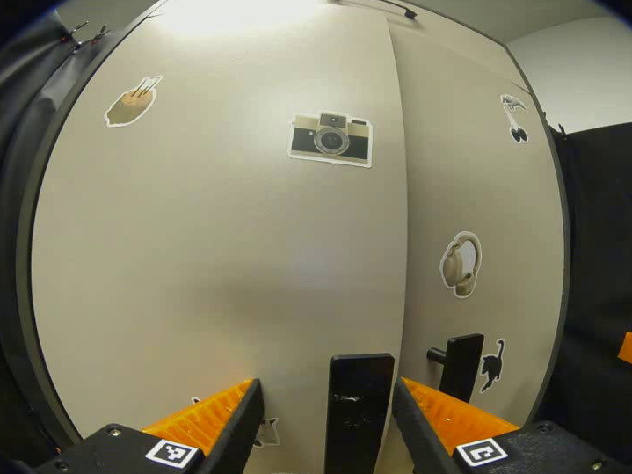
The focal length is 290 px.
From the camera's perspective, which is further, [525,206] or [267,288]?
[525,206]

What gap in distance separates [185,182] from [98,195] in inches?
2.40

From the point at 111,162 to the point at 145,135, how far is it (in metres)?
0.029

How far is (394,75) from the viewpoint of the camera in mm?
181

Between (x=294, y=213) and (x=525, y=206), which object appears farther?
(x=525, y=206)

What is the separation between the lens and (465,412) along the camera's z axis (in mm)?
85

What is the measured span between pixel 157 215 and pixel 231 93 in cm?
9.9

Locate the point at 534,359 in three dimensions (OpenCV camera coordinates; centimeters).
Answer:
(22.6, 13.8, 19.9)

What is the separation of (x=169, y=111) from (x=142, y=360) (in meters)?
0.171

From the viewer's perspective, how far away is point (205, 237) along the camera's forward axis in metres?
0.140

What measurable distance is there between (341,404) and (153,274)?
0.133 metres

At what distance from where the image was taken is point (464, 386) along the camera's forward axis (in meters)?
0.134

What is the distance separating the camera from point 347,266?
15.1 cm

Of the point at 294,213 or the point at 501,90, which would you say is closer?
the point at 294,213

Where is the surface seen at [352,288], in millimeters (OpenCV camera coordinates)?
(20, 32, 149)

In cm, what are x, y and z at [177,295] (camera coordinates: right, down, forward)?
(-7.4, 3.4, 13.3)

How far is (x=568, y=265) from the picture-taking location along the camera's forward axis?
0.224 meters

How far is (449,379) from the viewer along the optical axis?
0.437 ft

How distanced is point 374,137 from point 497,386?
0.260 meters

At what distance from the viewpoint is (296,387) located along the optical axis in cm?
13.5

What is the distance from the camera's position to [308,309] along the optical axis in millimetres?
144
